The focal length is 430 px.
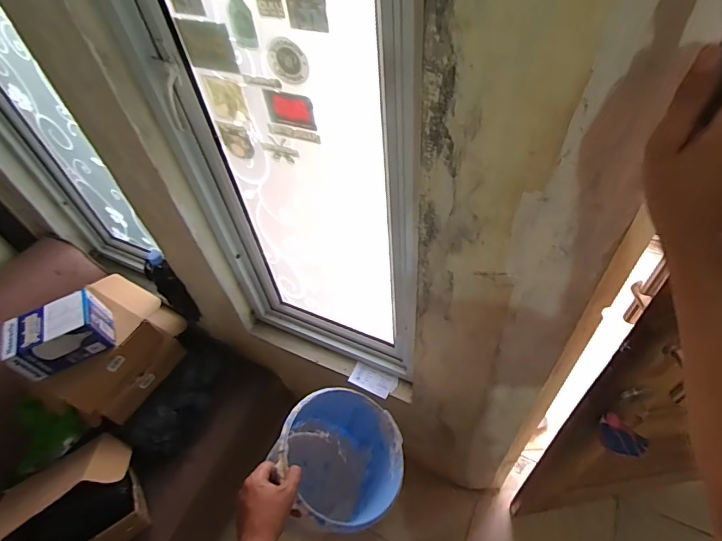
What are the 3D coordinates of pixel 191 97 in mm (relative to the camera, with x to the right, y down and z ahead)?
(-290, -297, 725)

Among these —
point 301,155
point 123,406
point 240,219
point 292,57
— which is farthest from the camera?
point 123,406

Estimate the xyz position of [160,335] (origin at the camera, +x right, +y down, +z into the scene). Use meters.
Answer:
(-0.598, 0.193, 1.297)

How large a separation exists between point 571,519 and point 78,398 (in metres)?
1.549

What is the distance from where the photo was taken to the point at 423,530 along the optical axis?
4.709ft

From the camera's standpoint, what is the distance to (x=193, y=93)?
0.722 metres

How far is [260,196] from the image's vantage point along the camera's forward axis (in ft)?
2.882

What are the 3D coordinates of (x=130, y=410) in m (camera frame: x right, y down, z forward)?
(-0.680, 0.411, 1.293)

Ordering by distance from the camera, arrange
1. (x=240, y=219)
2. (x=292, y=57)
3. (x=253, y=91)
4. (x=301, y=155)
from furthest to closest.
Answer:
(x=240, y=219) > (x=301, y=155) > (x=253, y=91) > (x=292, y=57)

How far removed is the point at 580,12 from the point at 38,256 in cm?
157.5

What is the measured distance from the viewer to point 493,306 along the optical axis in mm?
629

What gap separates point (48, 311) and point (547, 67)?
1.318 meters

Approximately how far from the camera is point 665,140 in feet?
0.939

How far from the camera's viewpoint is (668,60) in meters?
0.330

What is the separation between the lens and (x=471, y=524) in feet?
4.541

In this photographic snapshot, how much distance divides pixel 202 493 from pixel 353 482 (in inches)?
26.39

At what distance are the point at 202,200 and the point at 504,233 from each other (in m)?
0.654

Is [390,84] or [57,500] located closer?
[390,84]

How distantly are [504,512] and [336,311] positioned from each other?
0.898 meters

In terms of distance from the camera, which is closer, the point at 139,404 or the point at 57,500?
the point at 57,500

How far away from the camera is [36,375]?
116.6 centimetres

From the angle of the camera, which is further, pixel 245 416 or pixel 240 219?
pixel 245 416

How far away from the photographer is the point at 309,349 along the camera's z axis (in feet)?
4.015
